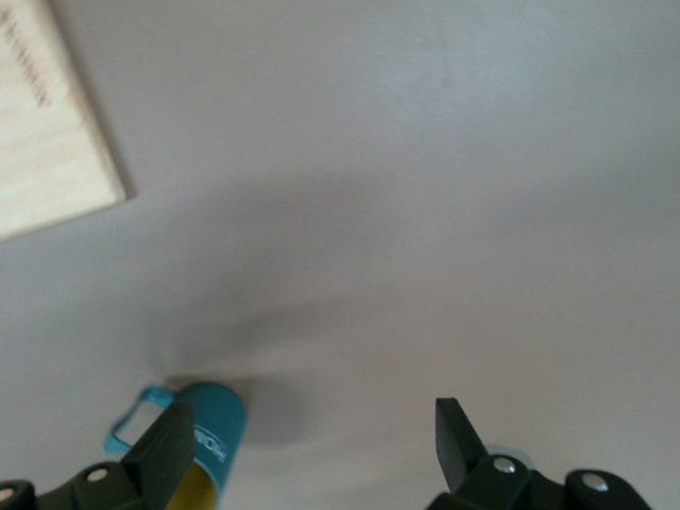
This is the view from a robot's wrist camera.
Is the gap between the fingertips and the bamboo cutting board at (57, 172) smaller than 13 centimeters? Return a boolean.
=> False
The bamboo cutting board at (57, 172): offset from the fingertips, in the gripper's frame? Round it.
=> It's 22 centimeters to the left, 11 centimeters up and 19 centimeters forward.
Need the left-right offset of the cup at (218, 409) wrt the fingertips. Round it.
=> I'd say 10 centimeters to the left.
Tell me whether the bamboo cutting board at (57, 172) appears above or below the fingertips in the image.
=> In the image, the bamboo cutting board at (57, 172) is above the fingertips.
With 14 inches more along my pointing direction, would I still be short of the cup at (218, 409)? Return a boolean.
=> False
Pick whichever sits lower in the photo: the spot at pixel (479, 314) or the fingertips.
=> In the photo, the fingertips appear lower than the spot at pixel (479, 314).
